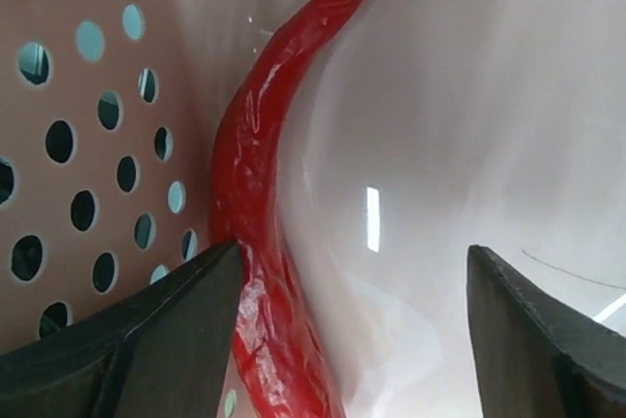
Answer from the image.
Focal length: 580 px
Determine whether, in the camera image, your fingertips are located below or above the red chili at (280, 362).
above
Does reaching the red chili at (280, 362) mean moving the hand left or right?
left
